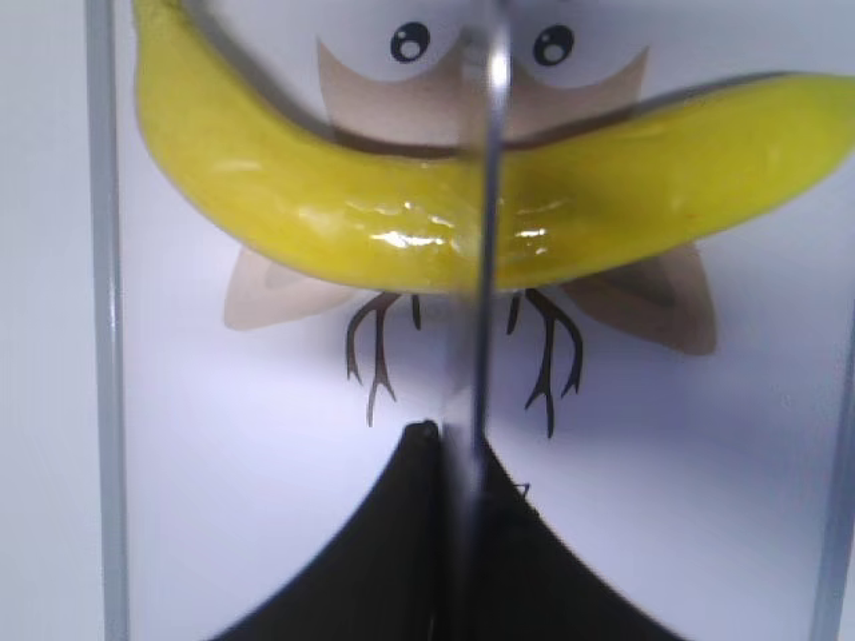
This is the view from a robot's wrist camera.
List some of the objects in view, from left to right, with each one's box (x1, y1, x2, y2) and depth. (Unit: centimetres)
1. white cutting board: [116, 0, 855, 641], 19.4 cm
2. yellow banana: [135, 0, 855, 292], 14.9 cm

